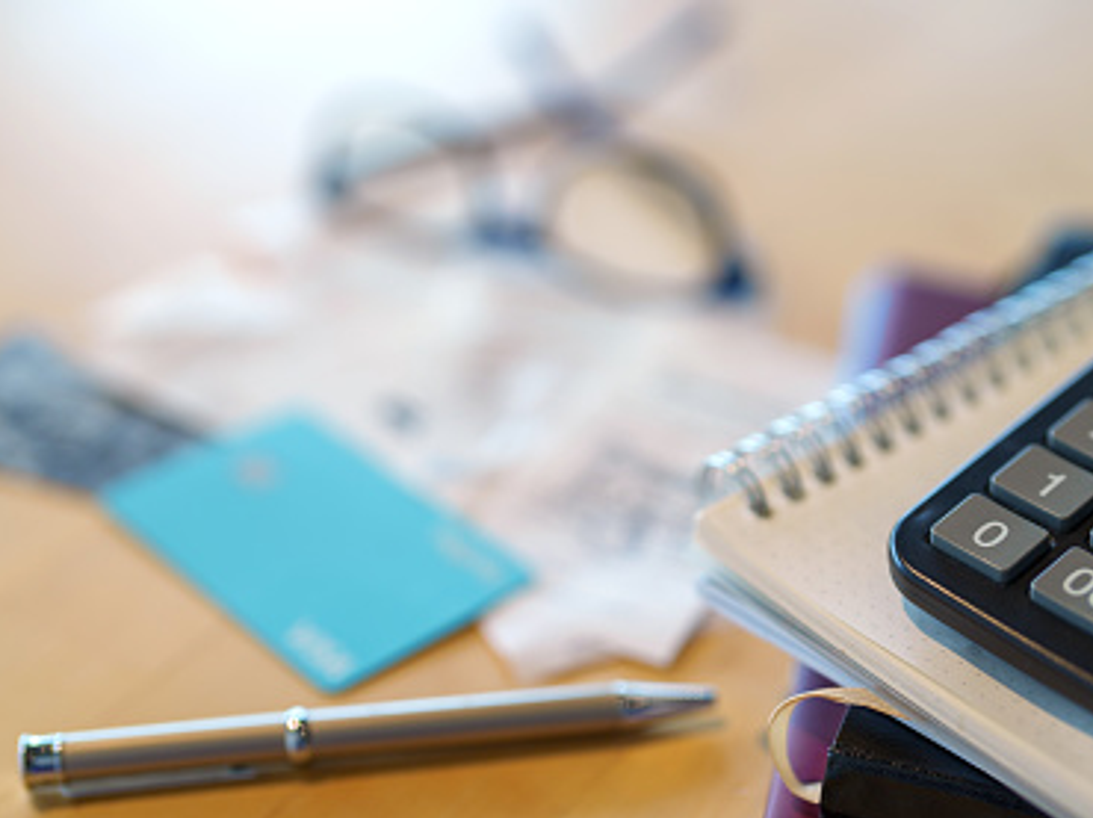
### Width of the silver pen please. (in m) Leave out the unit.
0.010

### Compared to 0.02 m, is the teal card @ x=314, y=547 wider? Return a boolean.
True

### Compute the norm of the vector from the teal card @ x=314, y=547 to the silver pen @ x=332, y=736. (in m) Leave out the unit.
0.060

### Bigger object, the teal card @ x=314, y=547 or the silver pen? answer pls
silver pen

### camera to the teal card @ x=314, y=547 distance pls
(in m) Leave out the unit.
0.425

